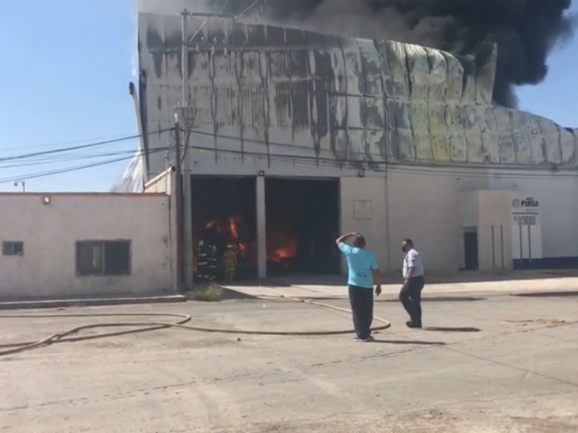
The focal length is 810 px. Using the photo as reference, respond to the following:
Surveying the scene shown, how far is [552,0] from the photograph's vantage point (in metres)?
48.2

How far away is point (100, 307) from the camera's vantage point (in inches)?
774

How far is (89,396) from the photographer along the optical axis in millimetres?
7758

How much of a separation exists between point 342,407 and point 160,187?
65.4 ft

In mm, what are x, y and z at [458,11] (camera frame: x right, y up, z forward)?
(9936, 12012, 47312)

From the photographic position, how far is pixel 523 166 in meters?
39.3

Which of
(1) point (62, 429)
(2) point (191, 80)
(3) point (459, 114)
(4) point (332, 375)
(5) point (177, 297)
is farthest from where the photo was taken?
(3) point (459, 114)

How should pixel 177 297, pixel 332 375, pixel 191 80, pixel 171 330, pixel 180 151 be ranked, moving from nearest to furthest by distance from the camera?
1. pixel 332 375
2. pixel 171 330
3. pixel 177 297
4. pixel 180 151
5. pixel 191 80

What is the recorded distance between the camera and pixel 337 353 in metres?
10.5

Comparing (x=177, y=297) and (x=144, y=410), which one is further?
(x=177, y=297)

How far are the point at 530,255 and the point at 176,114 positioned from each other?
20.0m

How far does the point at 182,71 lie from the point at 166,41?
5.22 feet

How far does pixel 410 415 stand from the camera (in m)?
6.90

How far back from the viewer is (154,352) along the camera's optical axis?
1085cm

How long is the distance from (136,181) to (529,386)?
34.6 m

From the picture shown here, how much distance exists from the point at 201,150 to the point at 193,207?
901 cm

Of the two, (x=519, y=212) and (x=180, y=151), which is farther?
(x=519, y=212)

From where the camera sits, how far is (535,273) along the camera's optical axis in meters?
34.0

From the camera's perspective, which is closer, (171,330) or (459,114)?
(171,330)

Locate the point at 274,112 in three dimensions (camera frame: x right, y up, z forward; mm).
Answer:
(-590, 4376, 33812)

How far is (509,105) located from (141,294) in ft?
103

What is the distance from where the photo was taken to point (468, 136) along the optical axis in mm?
38281

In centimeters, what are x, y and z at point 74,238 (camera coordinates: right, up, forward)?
(-602, -62, 2267)
